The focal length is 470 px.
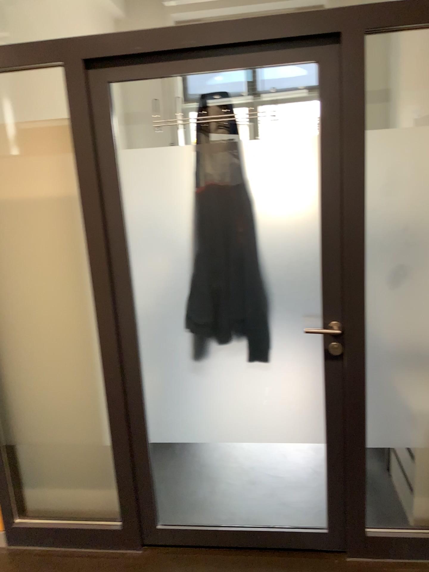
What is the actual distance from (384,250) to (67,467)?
5.67 feet

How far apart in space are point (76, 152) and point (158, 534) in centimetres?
169

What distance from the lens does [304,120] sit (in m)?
1.69

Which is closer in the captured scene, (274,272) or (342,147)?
(342,147)

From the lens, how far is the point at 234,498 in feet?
7.89

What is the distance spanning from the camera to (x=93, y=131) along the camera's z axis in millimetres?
1763

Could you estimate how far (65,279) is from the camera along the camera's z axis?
199 centimetres

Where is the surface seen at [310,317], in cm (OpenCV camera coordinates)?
(38, 15, 186)

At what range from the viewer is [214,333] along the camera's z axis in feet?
6.44

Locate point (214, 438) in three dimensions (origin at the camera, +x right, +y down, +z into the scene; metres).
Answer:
(0.00, 0.66, 1.97)

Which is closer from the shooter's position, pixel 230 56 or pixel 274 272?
pixel 230 56

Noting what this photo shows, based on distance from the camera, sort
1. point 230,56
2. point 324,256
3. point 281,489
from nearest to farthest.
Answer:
point 230,56
point 324,256
point 281,489

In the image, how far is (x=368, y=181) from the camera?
1.71 m

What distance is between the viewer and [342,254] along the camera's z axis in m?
1.74

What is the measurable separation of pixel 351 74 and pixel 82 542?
2.23 meters

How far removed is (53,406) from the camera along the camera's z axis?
2150mm

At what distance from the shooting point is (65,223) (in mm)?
1932

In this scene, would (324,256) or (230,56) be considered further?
(324,256)

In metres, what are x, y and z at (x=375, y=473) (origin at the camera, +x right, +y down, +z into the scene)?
(0.81, 0.97, 2.37)

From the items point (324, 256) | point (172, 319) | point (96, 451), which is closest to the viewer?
point (324, 256)

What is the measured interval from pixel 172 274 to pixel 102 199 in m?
0.39

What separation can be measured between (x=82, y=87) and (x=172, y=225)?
1.94 ft

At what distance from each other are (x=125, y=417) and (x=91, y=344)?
342 millimetres
